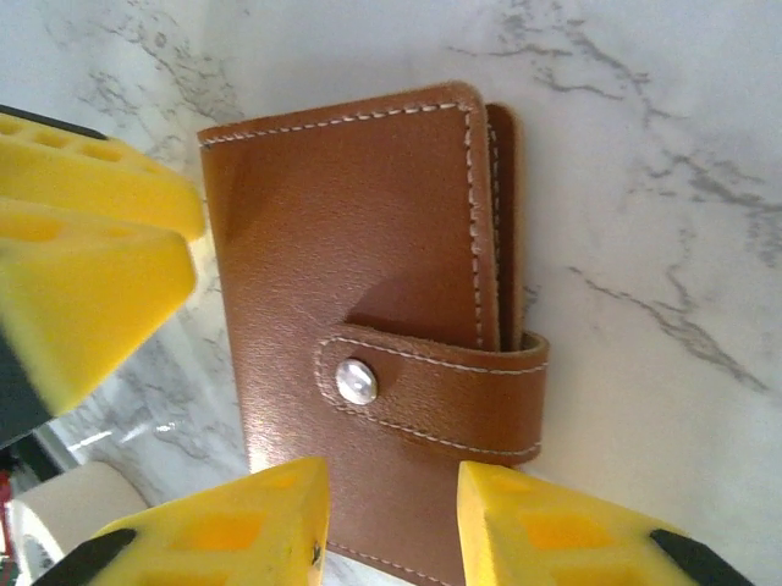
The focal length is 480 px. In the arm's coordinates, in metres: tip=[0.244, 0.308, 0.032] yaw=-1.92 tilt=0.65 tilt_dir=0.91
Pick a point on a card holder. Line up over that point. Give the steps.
Card holder: at (354, 244)
Going straight down, the gripper lands at: (408, 470)
Error right in the picture ≈ -0.011 m
Error up in the picture ≈ 0.045 m
Picture right, in the arm's axes = (cos(yaw), sin(yaw)) = (cos(-1.92), sin(-1.92)) = (-0.342, -0.940)
Picture up, in the arm's axes = (-sin(yaw), cos(yaw)) = (0.940, -0.342)
Move = error right · picture right + error up · picture up = -0.011 · (-0.342, -0.940) + 0.045 · (0.940, -0.342) = (0.046, -0.005) m
Goal = tip + move = (0.244, 0.308) + (0.046, -0.005) = (0.290, 0.303) m
Distance to move = √(0.046² + (-0.005)²) = 0.046 m
Lined up before moving (within 0.02 m)? 0.046 ≥ 0.02, so no
